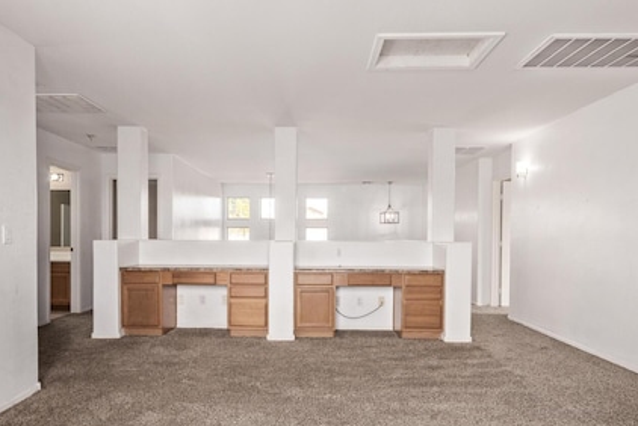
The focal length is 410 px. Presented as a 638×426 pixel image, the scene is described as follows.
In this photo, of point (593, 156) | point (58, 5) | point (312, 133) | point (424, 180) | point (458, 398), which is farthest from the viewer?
point (424, 180)

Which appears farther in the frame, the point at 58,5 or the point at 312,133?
the point at 312,133

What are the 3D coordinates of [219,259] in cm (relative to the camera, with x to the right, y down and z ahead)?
(-136, 65, 556)

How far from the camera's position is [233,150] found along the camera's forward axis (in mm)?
6954

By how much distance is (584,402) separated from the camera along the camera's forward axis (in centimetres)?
306

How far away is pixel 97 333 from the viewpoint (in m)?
4.73

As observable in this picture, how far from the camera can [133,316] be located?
488 centimetres

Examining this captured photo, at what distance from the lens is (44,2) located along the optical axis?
2.59 m

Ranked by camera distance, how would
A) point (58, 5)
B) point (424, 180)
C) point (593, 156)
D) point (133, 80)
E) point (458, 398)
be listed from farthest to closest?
point (424, 180) → point (593, 156) → point (133, 80) → point (458, 398) → point (58, 5)

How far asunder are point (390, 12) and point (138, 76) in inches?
89.9

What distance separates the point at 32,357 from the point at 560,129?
596 centimetres

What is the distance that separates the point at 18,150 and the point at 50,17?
95 cm

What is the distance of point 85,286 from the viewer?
6.44m

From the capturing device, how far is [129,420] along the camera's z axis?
2.53 metres

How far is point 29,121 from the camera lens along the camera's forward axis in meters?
3.10

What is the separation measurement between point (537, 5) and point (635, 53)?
51.1 inches

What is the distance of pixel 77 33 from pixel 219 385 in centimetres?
284

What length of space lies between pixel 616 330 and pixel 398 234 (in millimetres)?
6809

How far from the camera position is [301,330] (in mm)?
4963

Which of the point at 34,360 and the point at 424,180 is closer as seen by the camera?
the point at 34,360

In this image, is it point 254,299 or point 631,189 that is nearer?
point 631,189

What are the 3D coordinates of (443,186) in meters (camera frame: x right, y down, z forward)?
(1.58, -0.31, 5.44)

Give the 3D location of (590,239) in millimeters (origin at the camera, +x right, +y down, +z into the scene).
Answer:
(2901, 309, 4595)
